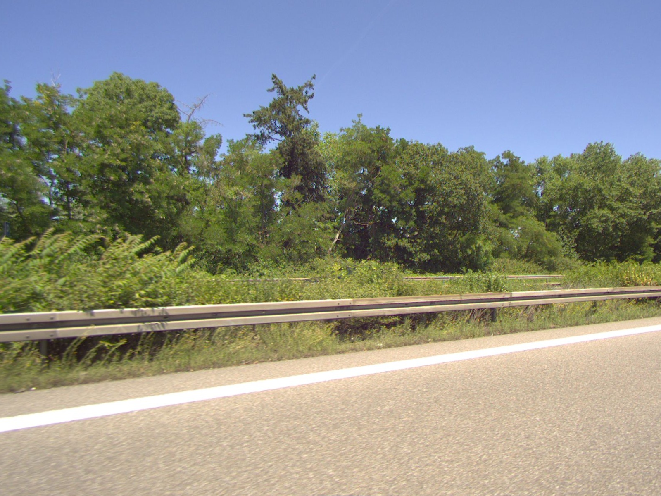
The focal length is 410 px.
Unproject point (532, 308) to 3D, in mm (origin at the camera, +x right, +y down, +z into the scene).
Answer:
(4921, 1408, 9677)

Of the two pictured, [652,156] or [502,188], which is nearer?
[502,188]

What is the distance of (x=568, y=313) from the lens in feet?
29.8

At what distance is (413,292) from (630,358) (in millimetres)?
3507

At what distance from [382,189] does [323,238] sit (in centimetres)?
710

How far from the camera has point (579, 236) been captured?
5517cm

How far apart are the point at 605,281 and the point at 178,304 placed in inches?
490

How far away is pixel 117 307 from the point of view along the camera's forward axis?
515 cm

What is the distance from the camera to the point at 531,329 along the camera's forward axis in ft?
25.9

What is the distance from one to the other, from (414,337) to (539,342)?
6.95 ft

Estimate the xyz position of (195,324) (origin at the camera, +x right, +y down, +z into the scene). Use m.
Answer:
(-1.85, 1.01, 5.66)

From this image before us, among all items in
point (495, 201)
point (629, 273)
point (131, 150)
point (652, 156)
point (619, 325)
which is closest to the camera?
point (619, 325)

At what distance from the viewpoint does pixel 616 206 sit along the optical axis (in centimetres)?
5257

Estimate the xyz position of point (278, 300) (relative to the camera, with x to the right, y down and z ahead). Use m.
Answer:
(-0.90, 0.88, 7.16)

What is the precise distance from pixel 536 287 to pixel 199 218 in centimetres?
2525

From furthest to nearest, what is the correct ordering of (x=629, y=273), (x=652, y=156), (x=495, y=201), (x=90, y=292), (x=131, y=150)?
(x=652, y=156)
(x=495, y=201)
(x=131, y=150)
(x=629, y=273)
(x=90, y=292)

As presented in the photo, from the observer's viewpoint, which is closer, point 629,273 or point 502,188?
point 629,273

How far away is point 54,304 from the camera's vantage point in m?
5.21

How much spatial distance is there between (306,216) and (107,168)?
1477cm

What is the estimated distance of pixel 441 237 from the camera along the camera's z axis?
4456cm

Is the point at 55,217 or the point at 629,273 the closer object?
the point at 629,273

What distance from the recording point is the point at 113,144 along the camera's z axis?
27113 mm

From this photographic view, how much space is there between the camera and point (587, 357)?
18.8ft
